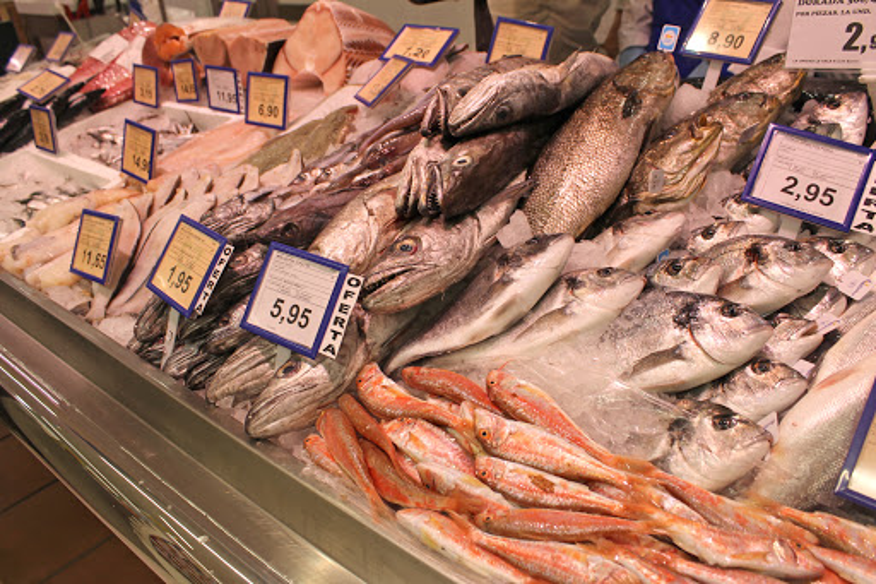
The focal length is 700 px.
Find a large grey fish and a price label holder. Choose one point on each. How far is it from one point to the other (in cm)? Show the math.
Large grey fish: pixel (493, 298), depth: about 74.8 cm
Price label holder: pixel (301, 302), depth: about 74.0 cm
Offset across the image: about 20.2 cm
Depth offset = 74.8 - 74.0 = 0.8 cm
Straight-line distance = sqrt(offset across the image^2 + depth offset^2) = sqrt(20.2^2 + 0.8^2) = 20.2 cm
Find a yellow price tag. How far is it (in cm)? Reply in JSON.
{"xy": [185, 266], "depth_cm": 86.0}
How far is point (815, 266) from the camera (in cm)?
70.6
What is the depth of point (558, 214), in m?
0.849
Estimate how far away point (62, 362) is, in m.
0.961
